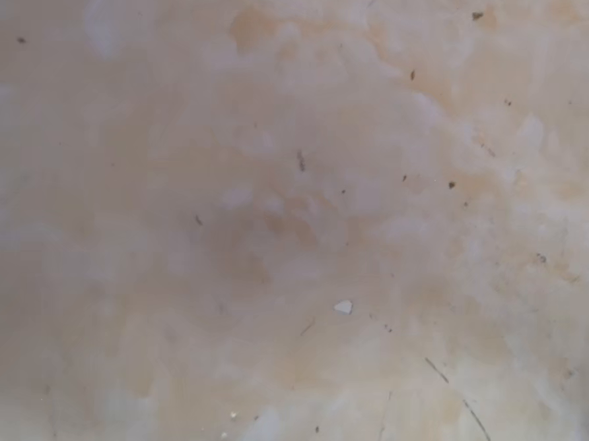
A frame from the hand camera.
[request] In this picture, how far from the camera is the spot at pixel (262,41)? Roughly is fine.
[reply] Looks like 19 cm.
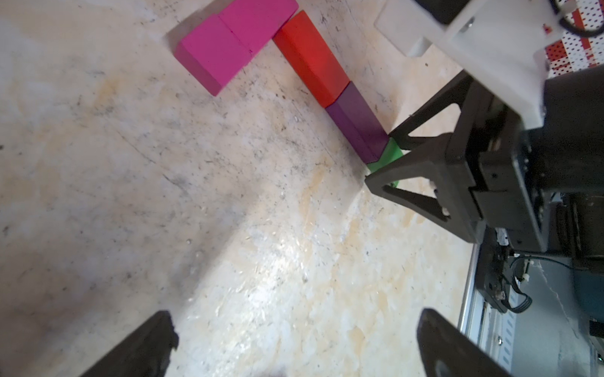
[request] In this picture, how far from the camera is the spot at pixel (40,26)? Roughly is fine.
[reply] Looks like 11 cm.
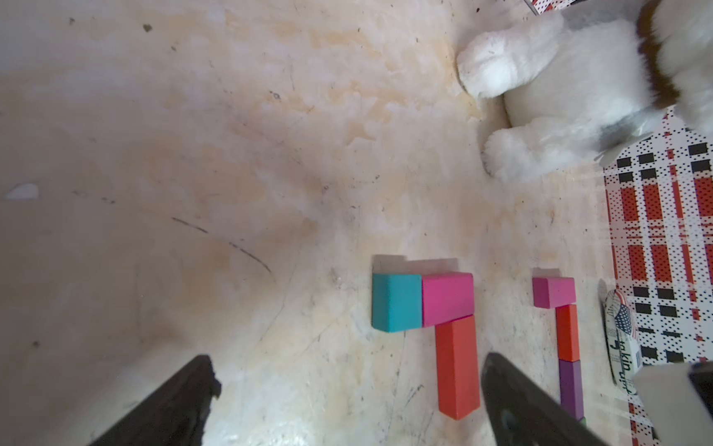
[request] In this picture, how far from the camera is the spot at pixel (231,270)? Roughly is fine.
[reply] Looks like 12 cm.
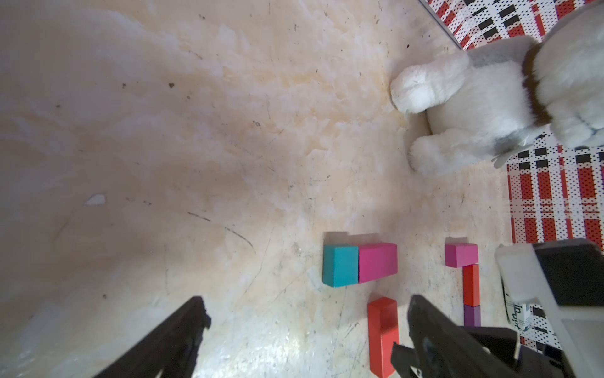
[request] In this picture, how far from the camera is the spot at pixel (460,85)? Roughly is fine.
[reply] Looks like 23 cm.
